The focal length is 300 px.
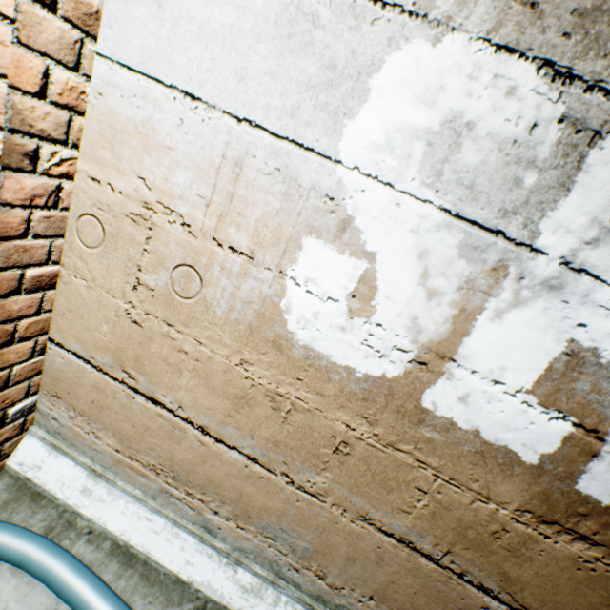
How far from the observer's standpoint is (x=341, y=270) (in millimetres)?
847

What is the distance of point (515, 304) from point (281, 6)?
0.92m

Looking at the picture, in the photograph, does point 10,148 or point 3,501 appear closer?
point 10,148

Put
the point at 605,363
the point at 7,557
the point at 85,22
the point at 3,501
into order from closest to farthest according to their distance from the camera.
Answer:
the point at 605,363 → the point at 85,22 → the point at 7,557 → the point at 3,501

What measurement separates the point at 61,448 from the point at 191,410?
0.68m

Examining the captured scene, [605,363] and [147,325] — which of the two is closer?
[605,363]

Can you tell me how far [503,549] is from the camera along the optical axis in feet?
3.06

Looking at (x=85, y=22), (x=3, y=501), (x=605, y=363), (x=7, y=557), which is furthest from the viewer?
(x=3, y=501)

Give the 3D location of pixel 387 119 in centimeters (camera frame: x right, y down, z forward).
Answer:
(20, -45, 74)

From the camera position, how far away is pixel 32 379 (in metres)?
1.20

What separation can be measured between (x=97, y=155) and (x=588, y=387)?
1520mm

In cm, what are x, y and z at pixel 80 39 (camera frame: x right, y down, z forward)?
(-60, -71, 81)

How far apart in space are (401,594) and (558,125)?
1473 millimetres

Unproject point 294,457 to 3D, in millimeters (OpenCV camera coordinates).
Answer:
(-37, 519, 1035)

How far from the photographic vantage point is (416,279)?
807 mm

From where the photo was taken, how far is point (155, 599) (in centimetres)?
112

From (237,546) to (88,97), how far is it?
1634 millimetres

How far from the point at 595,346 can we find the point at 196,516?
1.44m

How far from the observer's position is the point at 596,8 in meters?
0.60

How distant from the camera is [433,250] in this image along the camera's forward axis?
78cm

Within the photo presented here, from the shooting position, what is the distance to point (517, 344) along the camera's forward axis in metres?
0.79

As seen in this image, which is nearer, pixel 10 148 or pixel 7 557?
pixel 10 148

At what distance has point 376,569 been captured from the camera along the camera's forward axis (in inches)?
41.9
